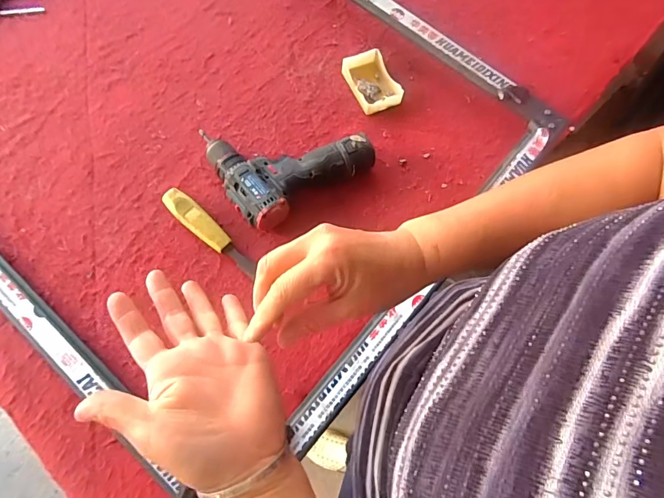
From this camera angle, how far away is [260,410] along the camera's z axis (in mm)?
267

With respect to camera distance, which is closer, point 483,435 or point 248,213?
point 483,435

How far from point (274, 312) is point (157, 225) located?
0.353 meters

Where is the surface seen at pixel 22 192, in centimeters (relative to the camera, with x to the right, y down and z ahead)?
(-43.5, -7.9, 55.7)

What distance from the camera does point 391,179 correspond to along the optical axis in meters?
0.586

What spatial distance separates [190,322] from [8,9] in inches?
28.64

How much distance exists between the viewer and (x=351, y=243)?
0.275 metres

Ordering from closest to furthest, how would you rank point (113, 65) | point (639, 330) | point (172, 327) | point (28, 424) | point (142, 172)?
point (639, 330) → point (172, 327) → point (28, 424) → point (142, 172) → point (113, 65)

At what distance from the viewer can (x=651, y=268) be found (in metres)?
0.164

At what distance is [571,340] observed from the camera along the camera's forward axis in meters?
0.164

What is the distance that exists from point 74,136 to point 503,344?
648mm

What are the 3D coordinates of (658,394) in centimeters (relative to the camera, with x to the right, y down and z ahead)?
(11.0, 4.9, 13.4)

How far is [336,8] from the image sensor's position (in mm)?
709

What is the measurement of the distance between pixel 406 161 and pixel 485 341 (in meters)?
0.449

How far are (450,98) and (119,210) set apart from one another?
1.762ft

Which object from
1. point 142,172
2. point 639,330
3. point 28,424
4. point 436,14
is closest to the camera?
point 639,330

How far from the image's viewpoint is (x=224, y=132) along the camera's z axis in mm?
600

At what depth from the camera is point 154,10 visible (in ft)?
2.246

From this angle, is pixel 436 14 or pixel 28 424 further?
pixel 436 14

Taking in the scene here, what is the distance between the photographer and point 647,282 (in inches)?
6.31

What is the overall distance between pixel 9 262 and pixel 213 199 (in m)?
0.270

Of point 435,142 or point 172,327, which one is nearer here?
point 172,327

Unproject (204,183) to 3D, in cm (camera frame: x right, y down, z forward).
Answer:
(-18.4, -9.4, 57.2)
